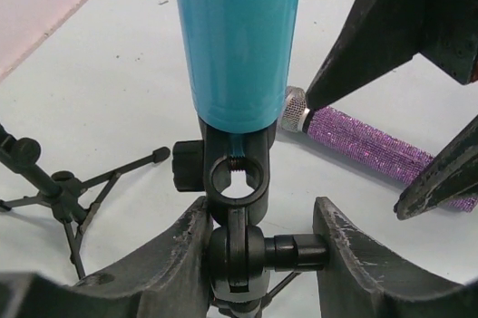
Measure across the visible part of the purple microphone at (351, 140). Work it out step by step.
Actual size ≈ 3.9 cm
Edge pixels: (344, 155), (360, 122)
Size in pixels = √((360 - 344)² + (155 - 122)²) = 37 px
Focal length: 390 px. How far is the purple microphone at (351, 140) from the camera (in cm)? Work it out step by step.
Distance = focal length × actual size / size in pixels = 390 × 3.9 / 37 = 41.1 cm
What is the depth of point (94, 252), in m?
0.396
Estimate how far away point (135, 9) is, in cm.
61.7
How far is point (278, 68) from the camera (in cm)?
11.2
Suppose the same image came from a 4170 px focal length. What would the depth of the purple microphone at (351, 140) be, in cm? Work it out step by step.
Distance = focal length × actual size / size in pixels = 4170 × 3.9 / 37 = 439.5 cm
